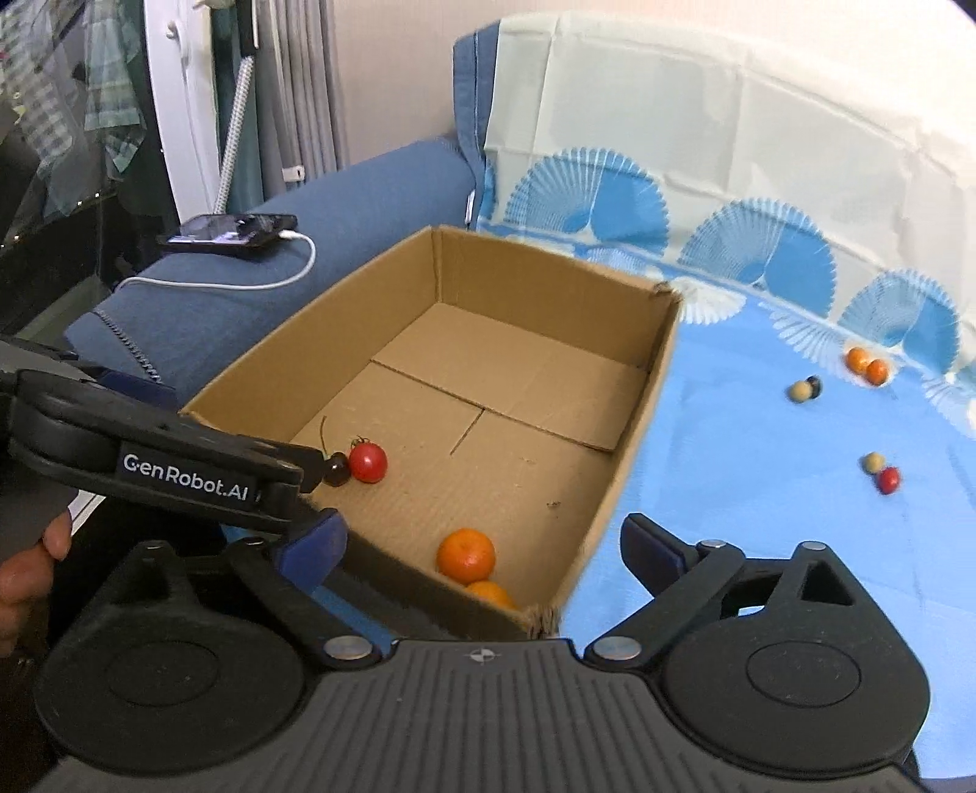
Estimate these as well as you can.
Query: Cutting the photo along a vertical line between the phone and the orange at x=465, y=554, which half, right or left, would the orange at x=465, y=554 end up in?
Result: right
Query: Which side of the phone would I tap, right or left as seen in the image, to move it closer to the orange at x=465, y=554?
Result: left
